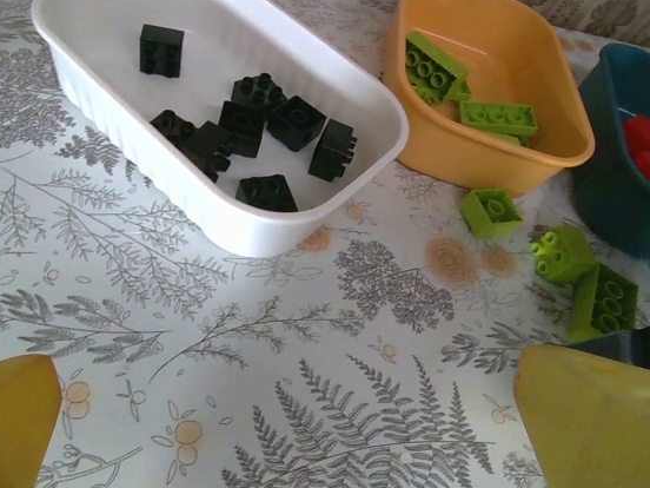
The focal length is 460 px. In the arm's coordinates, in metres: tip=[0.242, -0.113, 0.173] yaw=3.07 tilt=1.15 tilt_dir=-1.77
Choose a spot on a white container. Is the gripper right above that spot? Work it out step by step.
White container: pixel (91, 15)
Spot straight below the gripper: (195, 485)
Gap right in the image ~ -0.114 m
Gap up in the image ~ 0.289 m
Image right, in the arm's axes = (cos(yaw), sin(yaw)) = (cos(3.07), sin(3.07)) = (-0.997, 0.072)
Image up, in the arm's axes = (-sin(yaw), cos(yaw)) = (-0.072, -0.997)
Move = gap right * image right + gap up * image up = -0.114 * (-0.997, 0.072) + 0.289 * (-0.072, -0.997) = (0.093, -0.296) m
New position = tip + move = (0.242, -0.113) + (0.093, -0.296) = (0.335, -0.409) m
Length of the move = sqrt(0.093**2 + (-0.296)**2) = 0.310 m
Lined up (within 0.02 m)? 0.310 >= 0.02, so no
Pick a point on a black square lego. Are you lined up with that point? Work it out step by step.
Black square lego: pixel (294, 122)
Spot straight below the gripper: (195, 485)
Gap right in the image ~ 0.046 m
Gap up in the image ~ 0.232 m
Image right, in the arm's axes = (cos(yaw), sin(yaw)) = (cos(3.07), sin(3.07)) = (-0.997, 0.072)
Image up, in the arm's axes = (-sin(yaw), cos(yaw)) = (-0.072, -0.997)
Move = gap right * image right + gap up * image up = 0.046 * (-0.997, 0.072) + 0.232 * (-0.072, -0.997) = (-0.063, -0.228) m
New position = tip + move = (0.242, -0.113) + (-0.063, -0.228) = (0.179, -0.341) m
Length of the move = sqrt((-0.063)**2 + (-0.228)**2) = 0.237 m
Lined up (within 0.02 m)? 0.237 >= 0.02, so no
